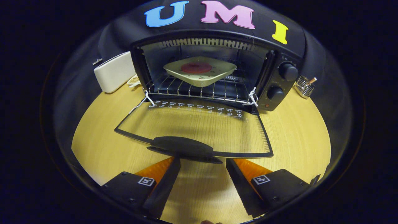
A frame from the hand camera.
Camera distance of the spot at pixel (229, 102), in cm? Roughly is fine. 22
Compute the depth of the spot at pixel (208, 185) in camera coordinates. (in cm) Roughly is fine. 14
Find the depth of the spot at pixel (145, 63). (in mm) 160
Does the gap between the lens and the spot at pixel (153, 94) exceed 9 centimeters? Yes.
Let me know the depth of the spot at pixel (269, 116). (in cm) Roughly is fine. 24
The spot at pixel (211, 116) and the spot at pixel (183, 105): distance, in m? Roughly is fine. 0.08
